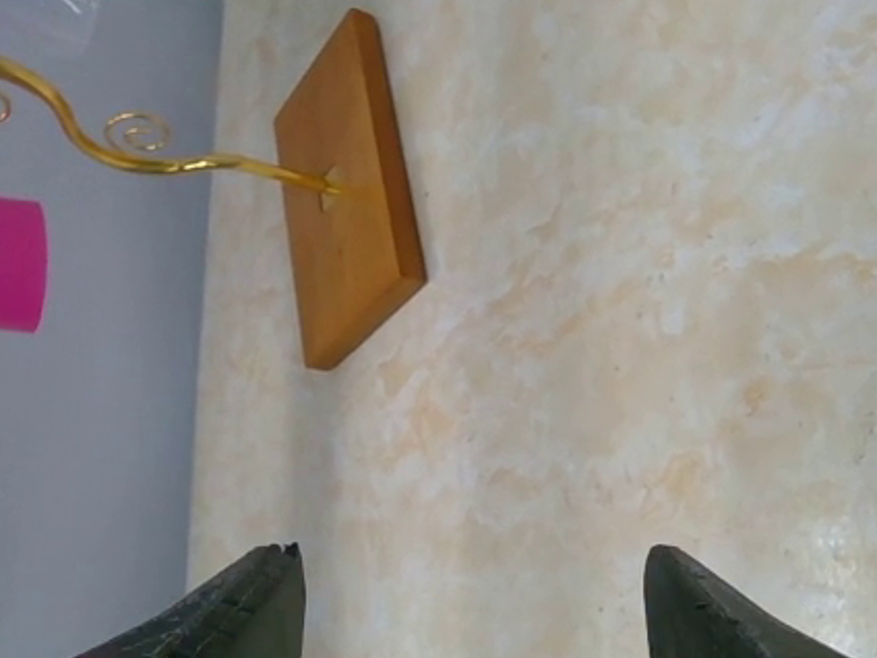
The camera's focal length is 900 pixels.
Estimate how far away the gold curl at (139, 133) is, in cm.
80.5
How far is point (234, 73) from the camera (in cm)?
80.2
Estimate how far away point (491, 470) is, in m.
0.47
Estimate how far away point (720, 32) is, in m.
0.38
